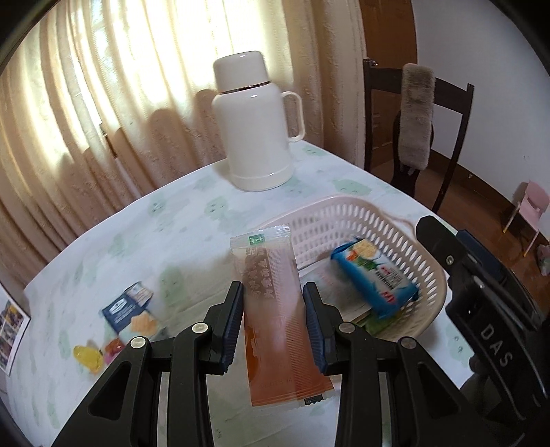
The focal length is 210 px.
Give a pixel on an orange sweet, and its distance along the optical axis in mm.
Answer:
(113, 346), 186 mm

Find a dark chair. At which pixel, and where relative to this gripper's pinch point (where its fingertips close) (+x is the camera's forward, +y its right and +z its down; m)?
[387, 79], offset (0.363, 0.381, -0.549)

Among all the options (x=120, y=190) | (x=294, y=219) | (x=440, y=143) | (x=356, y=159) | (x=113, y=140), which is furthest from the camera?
(x=440, y=143)

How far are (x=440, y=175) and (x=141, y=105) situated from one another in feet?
7.591

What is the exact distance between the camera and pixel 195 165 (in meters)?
0.863

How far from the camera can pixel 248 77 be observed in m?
0.252

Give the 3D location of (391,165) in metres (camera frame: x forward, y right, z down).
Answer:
(1.689, 1.095, -0.630)

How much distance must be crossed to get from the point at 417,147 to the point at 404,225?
56.1 centimetres

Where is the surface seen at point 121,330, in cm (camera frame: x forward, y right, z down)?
(19.0, -18.9, 12.0)

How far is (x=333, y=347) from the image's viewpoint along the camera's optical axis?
0.068 m

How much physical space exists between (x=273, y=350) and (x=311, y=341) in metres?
0.020

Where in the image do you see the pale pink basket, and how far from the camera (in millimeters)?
(343,203), 224 millimeters

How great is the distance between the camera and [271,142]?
1.072 ft

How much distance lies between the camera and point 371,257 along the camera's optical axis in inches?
7.56

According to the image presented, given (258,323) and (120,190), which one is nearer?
(258,323)

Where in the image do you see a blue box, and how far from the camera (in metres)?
(127, 304), 0.227 metres

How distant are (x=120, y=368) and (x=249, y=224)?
0.916 feet

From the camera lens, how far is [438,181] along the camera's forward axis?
1.469 metres

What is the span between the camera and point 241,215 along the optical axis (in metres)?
0.337

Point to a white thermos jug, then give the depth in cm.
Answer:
(256, 130), 30.4 cm

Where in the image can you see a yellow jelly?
(87,356)

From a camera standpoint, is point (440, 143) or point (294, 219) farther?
point (440, 143)

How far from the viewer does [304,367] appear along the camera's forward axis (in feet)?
0.282
